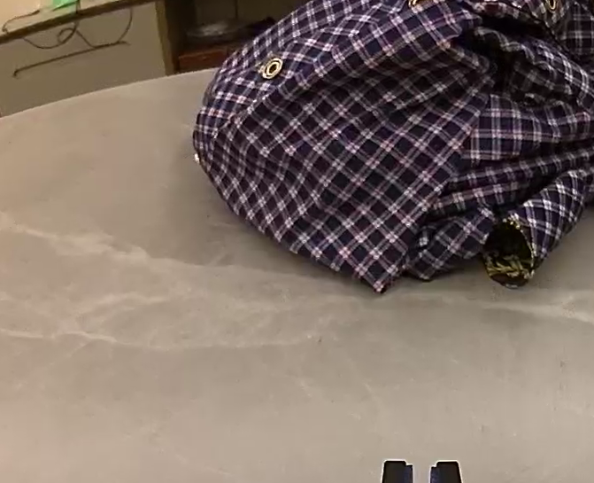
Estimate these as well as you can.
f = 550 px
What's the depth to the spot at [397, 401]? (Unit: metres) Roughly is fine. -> I'd estimate 0.23 m.
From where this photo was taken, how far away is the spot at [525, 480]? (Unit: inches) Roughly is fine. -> Somewhere near 7 in.
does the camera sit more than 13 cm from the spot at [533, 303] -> yes
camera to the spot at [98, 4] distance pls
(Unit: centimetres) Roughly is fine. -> 145 cm from the camera.
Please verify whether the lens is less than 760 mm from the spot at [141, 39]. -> no
